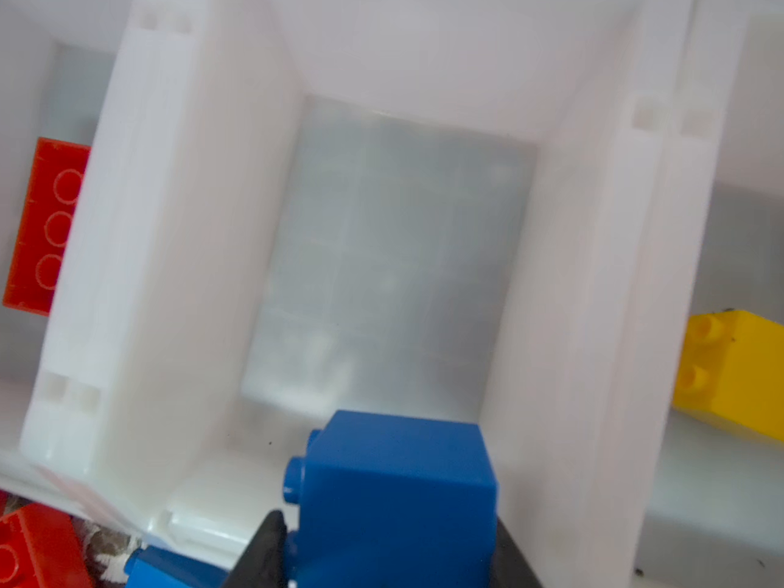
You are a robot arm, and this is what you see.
What left-right and up-down translation of the end effector aligns it with the binned yellow brick near (769,382), leaving depth alone?
Answer:
Right: 12.1cm, then up: 1.0cm.
Quick check: fingertips to the binned yellow brick near (769,382), along the approach axis, how far?
Answer:
3.8cm.
